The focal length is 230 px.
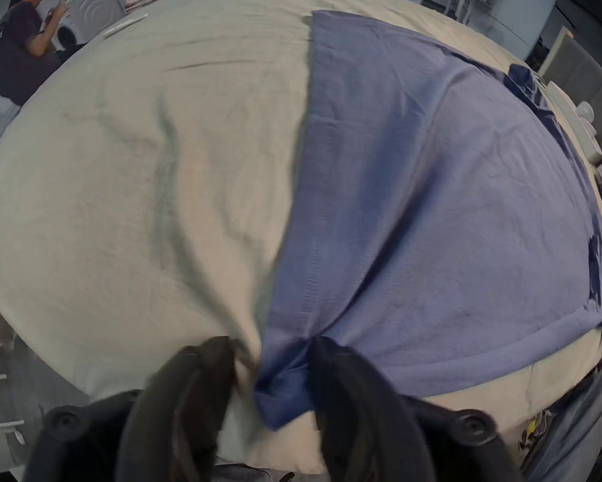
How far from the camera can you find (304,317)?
109mm

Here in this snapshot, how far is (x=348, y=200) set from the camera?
0.133 m

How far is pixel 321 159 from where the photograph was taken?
143 millimetres

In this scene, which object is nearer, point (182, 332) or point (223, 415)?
point (223, 415)

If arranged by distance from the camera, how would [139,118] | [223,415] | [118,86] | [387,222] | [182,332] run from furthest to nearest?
1. [118,86]
2. [139,118]
3. [387,222]
4. [182,332]
5. [223,415]

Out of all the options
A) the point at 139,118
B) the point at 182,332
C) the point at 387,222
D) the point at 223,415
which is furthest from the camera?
the point at 139,118

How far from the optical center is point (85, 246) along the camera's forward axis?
11.3cm

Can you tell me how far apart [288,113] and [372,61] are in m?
0.147

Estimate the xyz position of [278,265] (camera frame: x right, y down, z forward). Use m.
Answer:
(-0.012, 0.013, 0.118)

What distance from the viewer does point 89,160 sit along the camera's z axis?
0.454 feet

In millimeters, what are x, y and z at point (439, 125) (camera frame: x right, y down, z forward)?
(131, -106, 169)

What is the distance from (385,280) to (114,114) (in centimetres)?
29.0

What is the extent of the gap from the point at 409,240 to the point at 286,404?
111 mm

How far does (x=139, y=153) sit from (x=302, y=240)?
0.485 feet

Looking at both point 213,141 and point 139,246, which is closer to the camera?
point 139,246

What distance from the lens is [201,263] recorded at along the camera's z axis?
116 mm

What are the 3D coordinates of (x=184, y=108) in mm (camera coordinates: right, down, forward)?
(-99, -116, 157)

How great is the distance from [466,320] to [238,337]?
140 millimetres

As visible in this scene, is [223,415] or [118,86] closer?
[223,415]

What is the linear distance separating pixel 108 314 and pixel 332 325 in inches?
5.30

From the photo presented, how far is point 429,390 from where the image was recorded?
0.106m

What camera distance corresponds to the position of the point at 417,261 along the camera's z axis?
122mm

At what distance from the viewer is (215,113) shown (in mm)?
155
